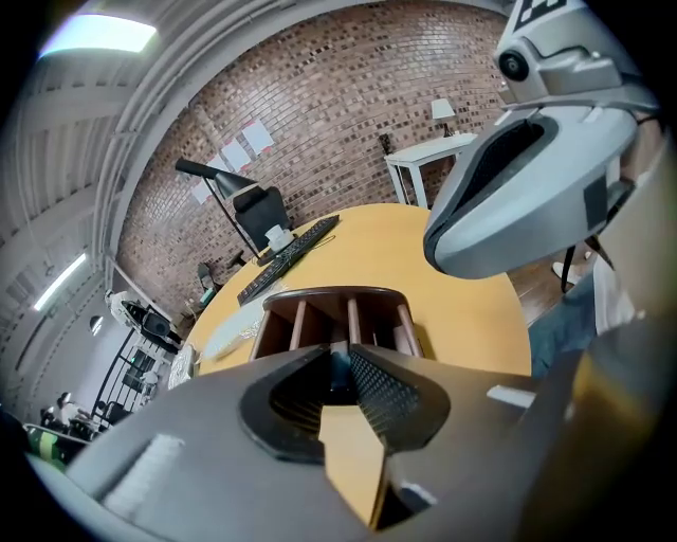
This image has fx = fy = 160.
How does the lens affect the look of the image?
Strong fisheye distortion with dark corners

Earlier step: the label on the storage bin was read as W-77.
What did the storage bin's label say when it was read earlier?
The storage bin's label said W-77.

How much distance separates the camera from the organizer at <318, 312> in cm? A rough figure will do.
about 17cm

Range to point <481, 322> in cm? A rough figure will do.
about 15cm

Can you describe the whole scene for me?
A robot gripper with dark textured jaws is over a round-edged yellow table, where a brown divided organizer and a black keyboard sit. Another robot arm reaches in from the right. Behind the table are a curved-looking brick wall with papers on it, a dark chair and a small white table with a lamp.

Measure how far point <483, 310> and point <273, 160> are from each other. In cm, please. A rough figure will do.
about 183cm

